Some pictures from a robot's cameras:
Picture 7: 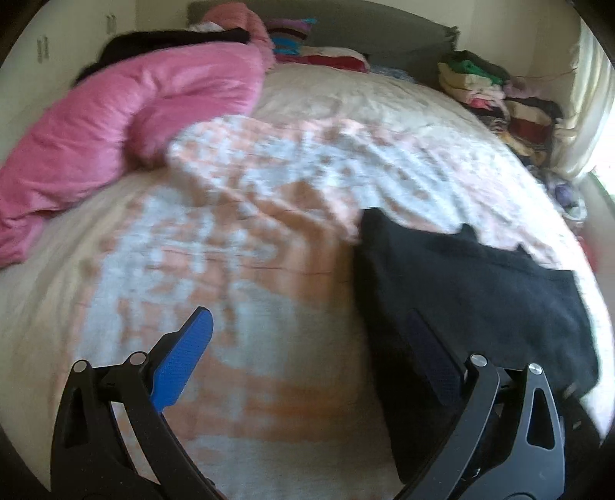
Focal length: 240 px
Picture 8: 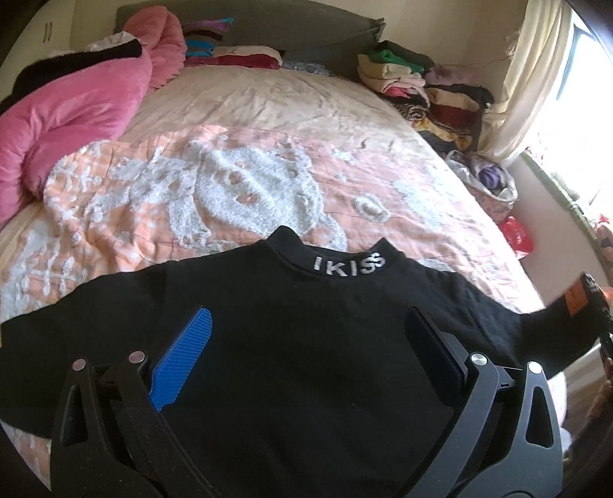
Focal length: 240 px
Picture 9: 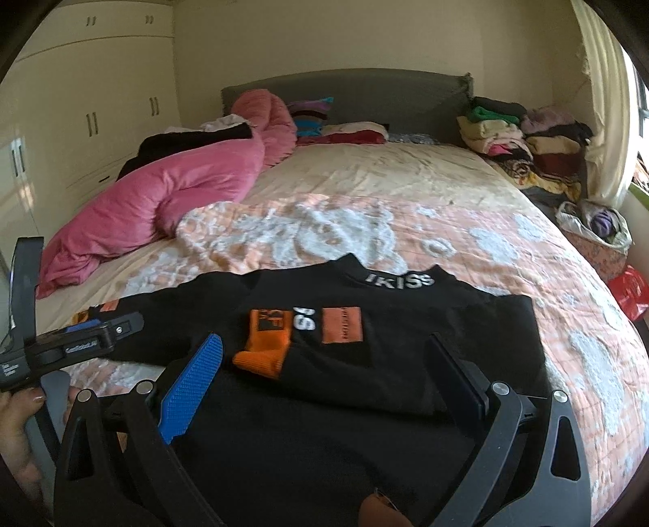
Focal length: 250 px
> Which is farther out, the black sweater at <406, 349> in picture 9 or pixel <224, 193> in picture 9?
Pixel <224, 193> in picture 9
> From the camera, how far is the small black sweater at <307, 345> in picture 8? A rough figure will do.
Approx. 18 cm
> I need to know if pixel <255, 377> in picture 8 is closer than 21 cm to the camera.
Yes
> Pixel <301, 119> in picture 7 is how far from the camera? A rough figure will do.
Approx. 46 cm
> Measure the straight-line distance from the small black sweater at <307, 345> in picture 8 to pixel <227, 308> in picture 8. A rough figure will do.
Approx. 7 cm
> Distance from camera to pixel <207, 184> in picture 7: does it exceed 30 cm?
No
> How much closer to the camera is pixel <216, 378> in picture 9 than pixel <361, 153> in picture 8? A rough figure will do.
30 cm
